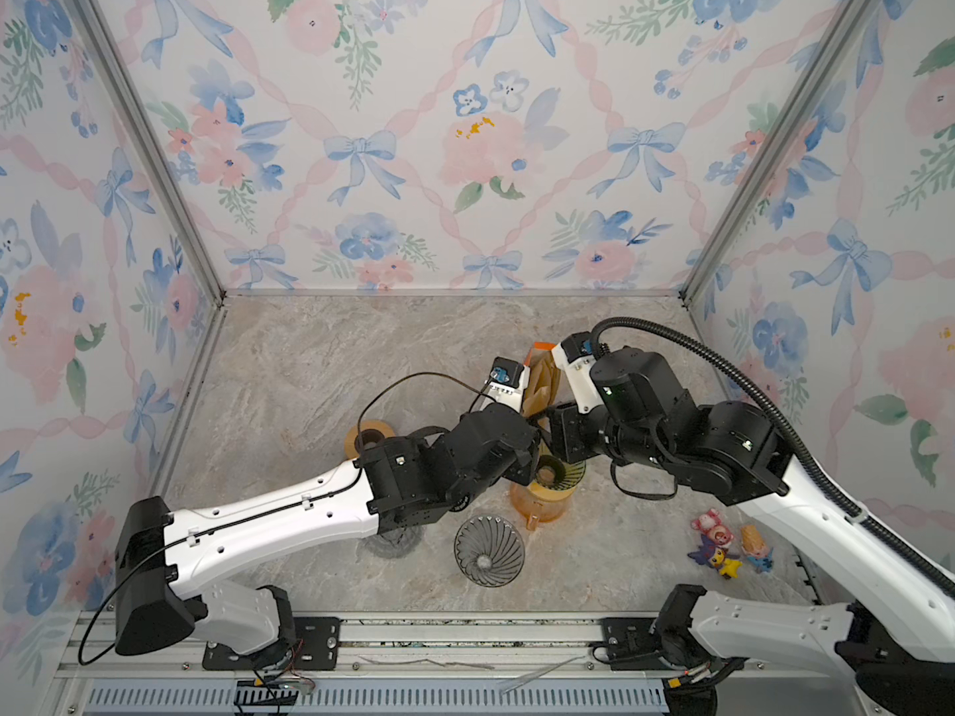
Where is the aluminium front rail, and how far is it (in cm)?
(371, 664), 74.3 cm
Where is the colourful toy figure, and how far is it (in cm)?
(712, 552), 82.1 cm
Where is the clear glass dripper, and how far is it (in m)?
(491, 552), 0.823 m
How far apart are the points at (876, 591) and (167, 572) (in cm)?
57.8
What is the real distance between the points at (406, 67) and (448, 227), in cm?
35.5
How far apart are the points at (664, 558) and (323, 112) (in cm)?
101.5
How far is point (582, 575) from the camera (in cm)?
82.7
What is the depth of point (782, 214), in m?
0.972
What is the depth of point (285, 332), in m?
1.167
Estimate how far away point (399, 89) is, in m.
0.919
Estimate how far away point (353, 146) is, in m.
0.997
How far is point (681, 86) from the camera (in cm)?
90.6
